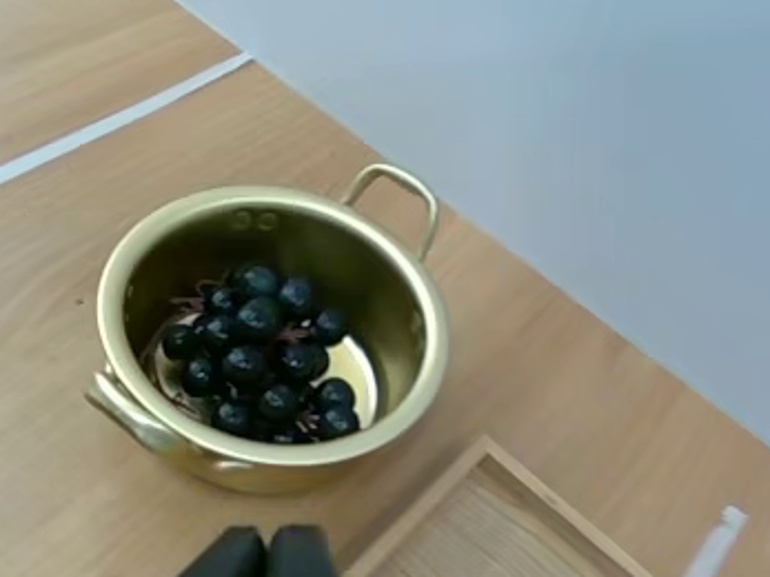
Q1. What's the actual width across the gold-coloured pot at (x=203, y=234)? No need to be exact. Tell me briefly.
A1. Something like 16 cm.

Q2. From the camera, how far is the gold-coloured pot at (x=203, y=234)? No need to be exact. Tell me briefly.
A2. 44 cm, roughly.

